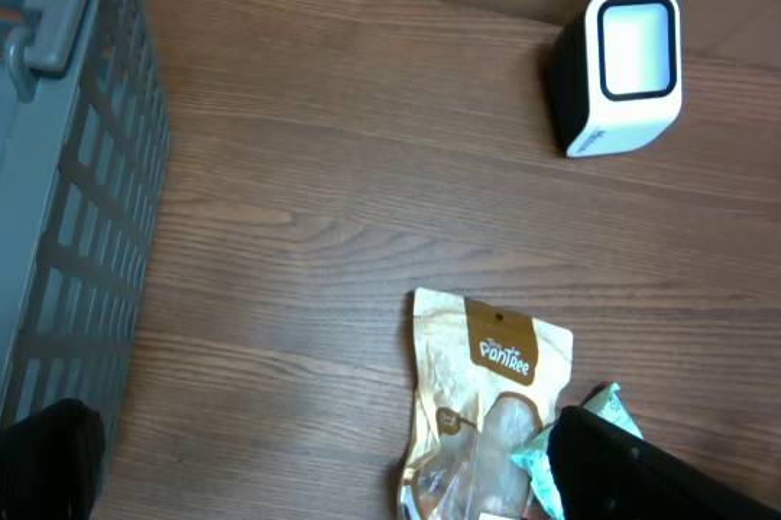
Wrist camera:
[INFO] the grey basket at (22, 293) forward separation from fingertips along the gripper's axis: 5 cm
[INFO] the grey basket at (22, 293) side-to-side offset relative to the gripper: left: 9 cm
